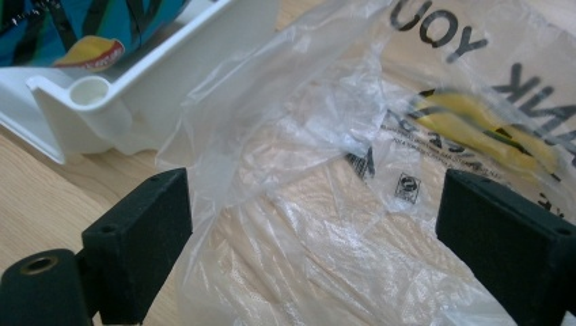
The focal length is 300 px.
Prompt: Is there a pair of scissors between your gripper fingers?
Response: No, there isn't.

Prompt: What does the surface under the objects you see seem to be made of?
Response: Light-coloured wood

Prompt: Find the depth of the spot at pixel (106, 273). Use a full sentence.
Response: The camera is separated from the spot at pixel (106, 273) by 6.1 cm.

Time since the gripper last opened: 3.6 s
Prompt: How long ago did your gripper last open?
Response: 3.6 s ago

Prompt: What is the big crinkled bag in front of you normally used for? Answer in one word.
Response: Carrying

